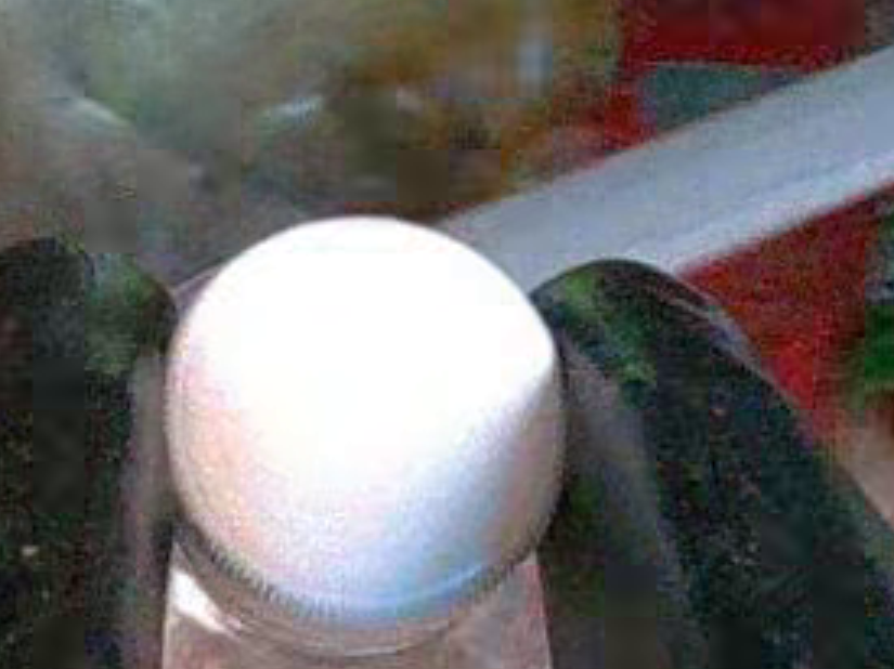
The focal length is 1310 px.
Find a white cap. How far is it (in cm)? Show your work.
Location: (365, 423)
Edges: (364, 219), (364, 647)
Span in the image = 647 - 219 = 428 px
Real span ≈ 2.9 cm
Depth = focal length * real span / span in the image = 1310 * 2.9 / 428 = 8.9 cm
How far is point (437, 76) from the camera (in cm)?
44.5
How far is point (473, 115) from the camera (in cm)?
44.0
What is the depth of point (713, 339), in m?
0.083
